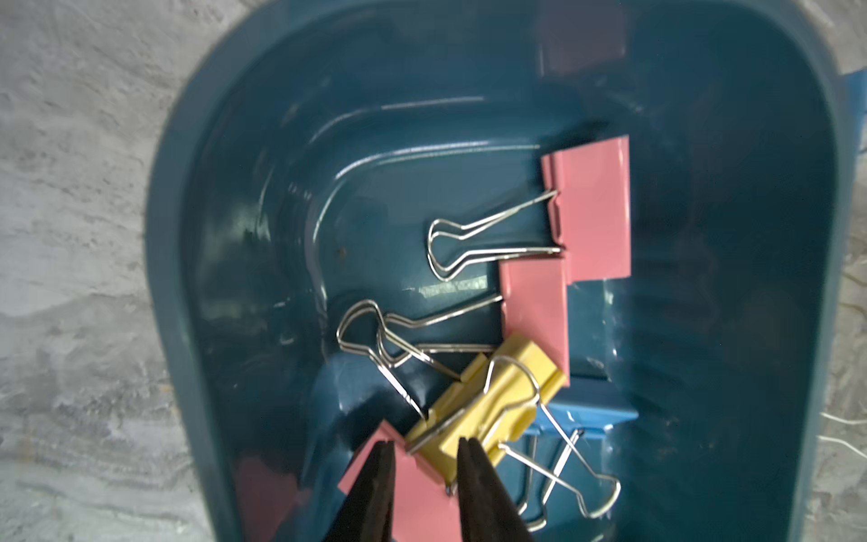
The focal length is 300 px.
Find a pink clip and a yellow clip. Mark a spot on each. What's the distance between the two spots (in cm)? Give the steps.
Pink clip: pixel (588, 170), depth ≈ 10.8 cm
Yellow clip: pixel (510, 390), depth ≈ 11.4 cm
Difference in the image plane ≈ 8.0 cm
Depth difference = 11.4 − 10.8 = 0.6 cm
Distance = √(difference in the image plane² + depth difference²) = √(8.0² + 0.6²) = 8.0 cm
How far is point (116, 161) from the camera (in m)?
0.098
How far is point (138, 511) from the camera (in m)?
0.119
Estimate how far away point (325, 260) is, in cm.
11.1
